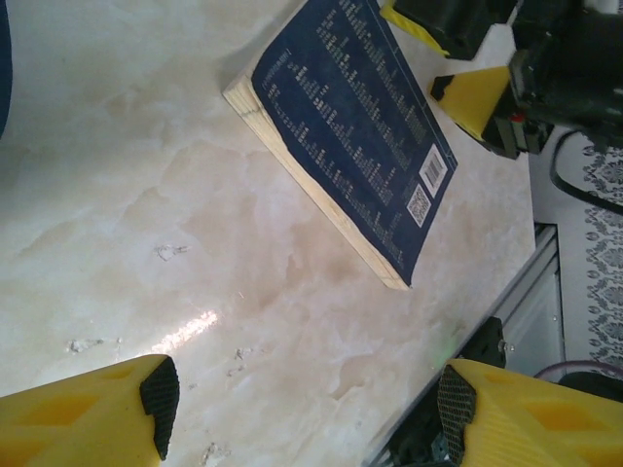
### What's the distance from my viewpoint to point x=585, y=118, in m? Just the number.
0.194

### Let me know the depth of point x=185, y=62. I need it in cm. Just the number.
17.8

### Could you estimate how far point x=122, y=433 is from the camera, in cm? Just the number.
6.8

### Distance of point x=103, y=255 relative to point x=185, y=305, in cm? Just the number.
4.5

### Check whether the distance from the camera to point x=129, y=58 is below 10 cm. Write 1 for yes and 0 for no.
0

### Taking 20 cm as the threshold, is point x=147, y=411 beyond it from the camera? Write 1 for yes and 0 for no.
0

